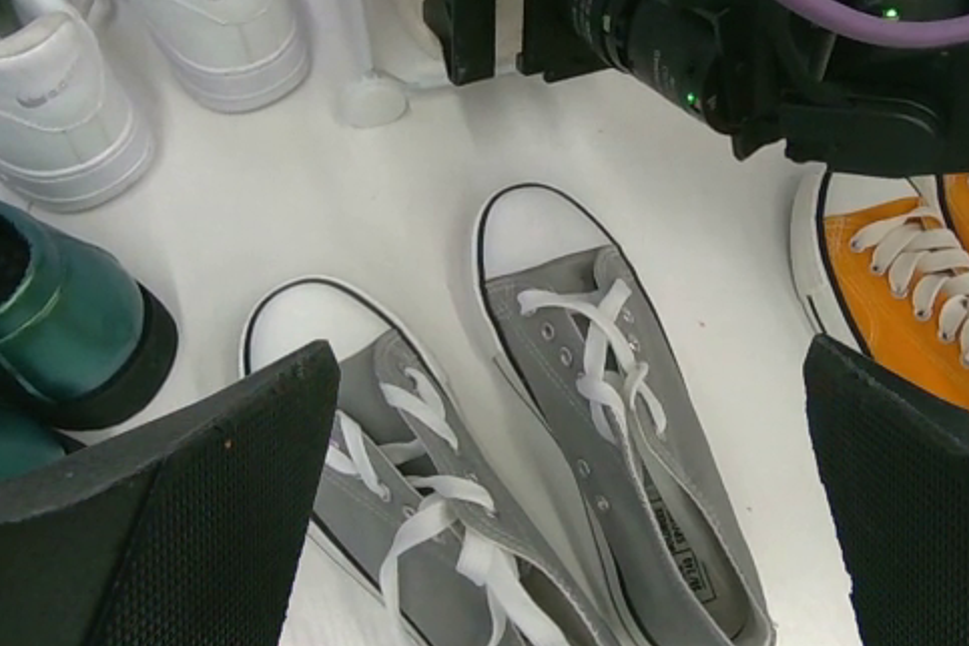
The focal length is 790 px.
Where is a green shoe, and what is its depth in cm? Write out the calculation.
Pixel: (37, 324)
Opposite edges: (12, 405), (57, 231)
Apparent span = √((57 - 12)² + (405 - 231)²) = 180 px
Real span ≈ 7.5 cm
Distance from the camera = focal length × real span / apparent span = 790 × 7.5 / 180 = 32.9 cm
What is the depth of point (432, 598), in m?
0.312
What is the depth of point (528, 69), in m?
0.377
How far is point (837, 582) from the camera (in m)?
0.386
